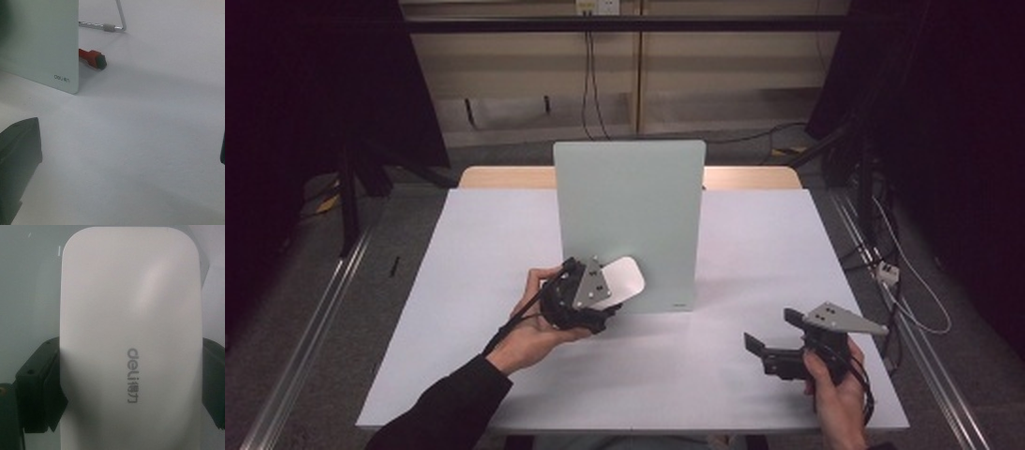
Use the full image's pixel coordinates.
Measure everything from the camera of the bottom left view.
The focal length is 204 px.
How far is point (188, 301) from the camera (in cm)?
8.6
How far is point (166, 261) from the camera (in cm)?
8.8
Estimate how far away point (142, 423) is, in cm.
8.3
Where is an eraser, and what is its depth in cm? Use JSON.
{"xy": [129, 319], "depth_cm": 8.5}
